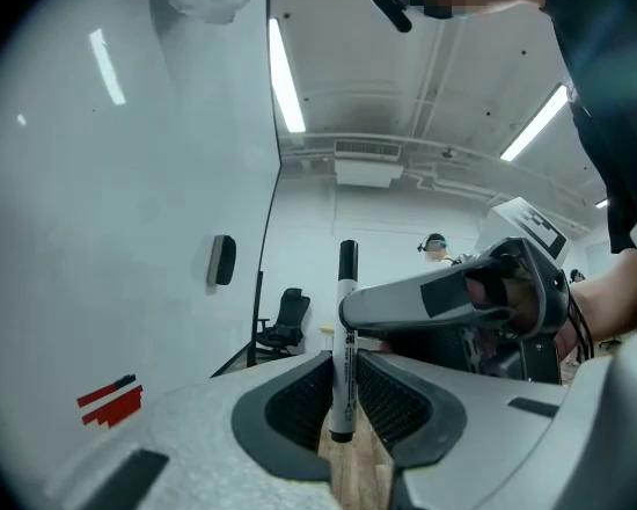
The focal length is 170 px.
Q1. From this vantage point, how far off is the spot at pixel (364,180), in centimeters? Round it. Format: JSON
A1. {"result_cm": 260}

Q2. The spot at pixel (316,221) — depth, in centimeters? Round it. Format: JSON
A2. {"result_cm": 282}

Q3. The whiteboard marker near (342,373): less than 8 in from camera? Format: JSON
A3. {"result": true}

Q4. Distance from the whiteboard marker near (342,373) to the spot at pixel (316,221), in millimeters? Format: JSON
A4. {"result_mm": 2792}

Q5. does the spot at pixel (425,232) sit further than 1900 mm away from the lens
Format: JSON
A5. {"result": true}

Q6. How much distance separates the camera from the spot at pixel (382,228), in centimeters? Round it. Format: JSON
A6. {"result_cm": 267}

